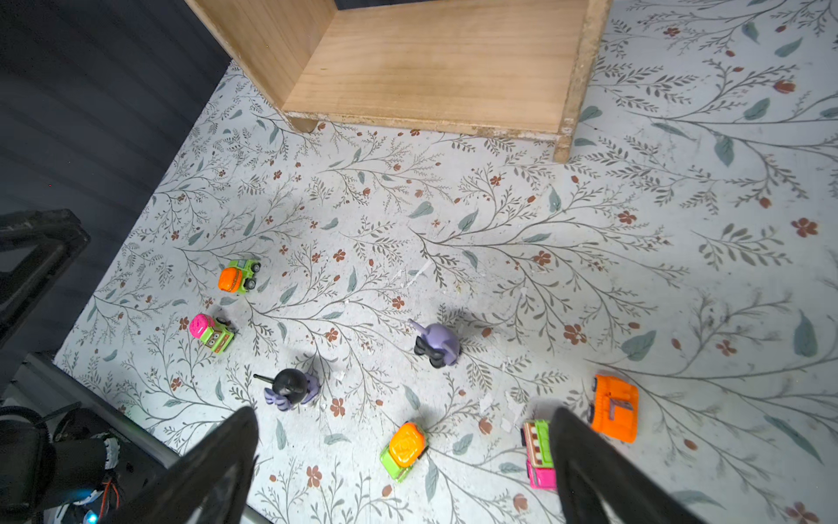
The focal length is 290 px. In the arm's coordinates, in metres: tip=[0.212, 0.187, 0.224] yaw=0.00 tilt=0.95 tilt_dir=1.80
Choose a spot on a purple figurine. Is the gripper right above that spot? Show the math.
Purple figurine: pixel (435, 344)
Where the gripper would land: (469, 410)
Error right in the picture ≈ -0.019 m
Error up in the picture ≈ 0.050 m
Picture right, in the arm's axes = (cos(yaw), sin(yaw)) = (cos(0.00), sin(0.00)) = (1.000, 0.000)
Picture up, in the arm's axes = (-sin(yaw), cos(yaw)) = (0.000, 1.000)
Move = error right * picture right + error up * picture up = -0.019 * (1.000, 0.000) + 0.050 * (0.000, 1.000) = (-0.019, 0.050) m
Goal = tip + move = (0.212, 0.187) + (-0.019, 0.050) = (0.193, 0.237) m
Distance to move = sqrt((-0.019)^2 + 0.050^2) = 0.053 m
Lined up (within 0.02 m)? 0.053 >= 0.02, so no
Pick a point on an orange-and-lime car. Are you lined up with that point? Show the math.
Orange-and-lime car: pixel (404, 449)
Where the gripper would land: (469, 410)
Error right in the picture ≈ -0.054 m
Error up in the picture ≈ -0.028 m
Picture right, in the arm's axes = (cos(yaw), sin(yaw)) = (cos(0.00), sin(0.00)) = (1.000, 0.000)
Picture up, in the arm's axes = (-sin(yaw), cos(yaw)) = (0.000, 1.000)
Move = error right * picture right + error up * picture up = -0.054 * (1.000, 0.000) + (-0.028) * (0.000, 1.000) = (-0.054, -0.028) m
Goal = tip + move = (0.212, 0.187) + (-0.054, -0.028) = (0.158, 0.159) m
Distance to move = sqrt((-0.054)^2 + (-0.028)^2) = 0.061 m
Lined up (within 0.02 m)? 0.061 >= 0.02, so no
